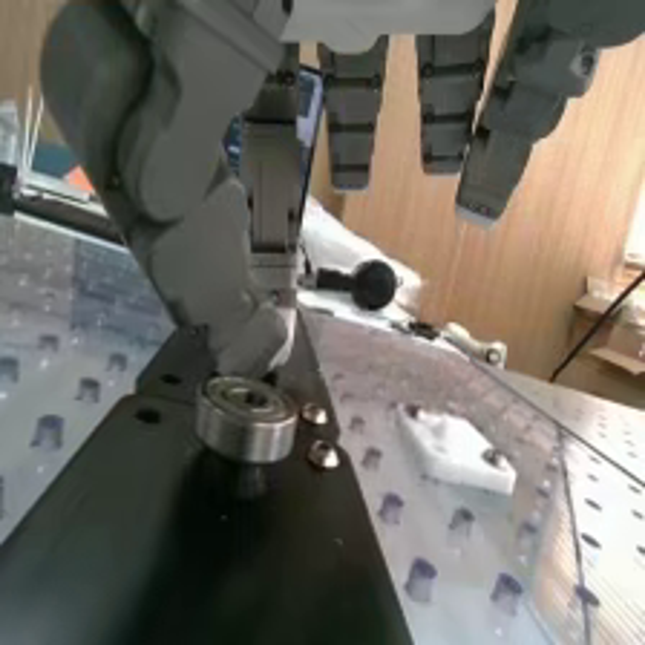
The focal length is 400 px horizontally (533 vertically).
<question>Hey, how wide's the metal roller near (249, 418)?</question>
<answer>22mm</answer>
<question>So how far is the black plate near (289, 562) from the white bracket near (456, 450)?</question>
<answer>That's roughly 98mm.</answer>
